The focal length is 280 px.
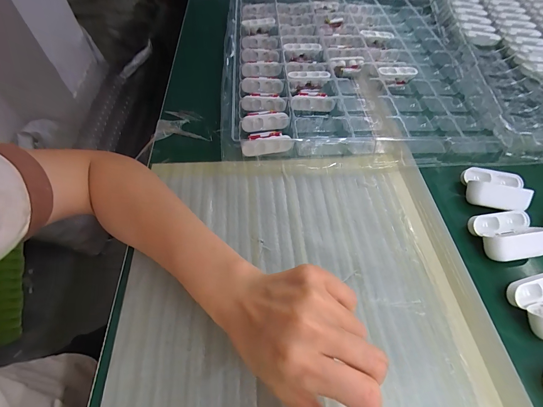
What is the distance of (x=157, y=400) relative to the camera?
210mm

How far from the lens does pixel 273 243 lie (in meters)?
0.289

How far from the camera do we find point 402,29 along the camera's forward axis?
1.850 ft

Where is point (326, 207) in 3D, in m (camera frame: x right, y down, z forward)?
(0.061, 0.005, 0.313)

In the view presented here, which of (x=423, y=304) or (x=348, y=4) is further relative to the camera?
(x=348, y=4)

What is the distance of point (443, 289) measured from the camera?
0.267m

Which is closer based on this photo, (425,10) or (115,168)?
(115,168)

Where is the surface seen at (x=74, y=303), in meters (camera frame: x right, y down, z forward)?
(-0.713, 0.360, 1.007)

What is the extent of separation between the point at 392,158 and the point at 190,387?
0.328 m

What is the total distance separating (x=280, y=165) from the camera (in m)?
0.347

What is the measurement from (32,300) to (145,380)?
107.4cm

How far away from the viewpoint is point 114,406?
209mm

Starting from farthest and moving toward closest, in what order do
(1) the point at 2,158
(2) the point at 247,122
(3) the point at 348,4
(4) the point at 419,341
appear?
(3) the point at 348,4 > (2) the point at 247,122 > (4) the point at 419,341 > (1) the point at 2,158

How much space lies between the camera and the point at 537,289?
0.264m

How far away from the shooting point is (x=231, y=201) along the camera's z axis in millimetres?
316

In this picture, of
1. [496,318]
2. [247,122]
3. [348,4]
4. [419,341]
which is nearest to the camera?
[419,341]

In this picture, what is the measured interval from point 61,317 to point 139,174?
1025mm

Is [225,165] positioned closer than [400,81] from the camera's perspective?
Yes

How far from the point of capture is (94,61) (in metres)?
1.068

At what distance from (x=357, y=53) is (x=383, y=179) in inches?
10.46

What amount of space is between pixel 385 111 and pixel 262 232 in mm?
260

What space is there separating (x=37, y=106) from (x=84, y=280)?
0.673m

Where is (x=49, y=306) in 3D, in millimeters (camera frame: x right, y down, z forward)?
(-786, 363, 986)
